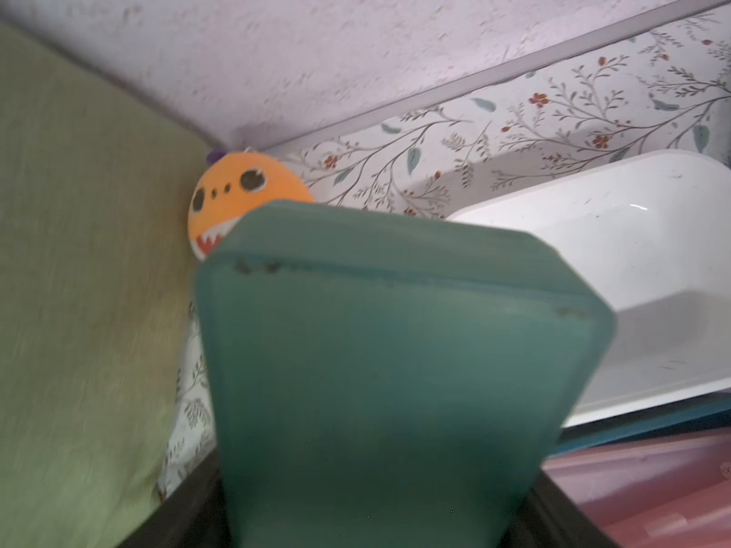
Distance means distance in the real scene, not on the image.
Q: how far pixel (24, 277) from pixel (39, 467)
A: The distance is about 0.111 m.
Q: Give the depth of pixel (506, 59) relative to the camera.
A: 0.348 m or so.
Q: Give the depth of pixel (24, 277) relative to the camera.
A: It's about 0.184 m away.
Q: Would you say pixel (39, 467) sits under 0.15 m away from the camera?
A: no
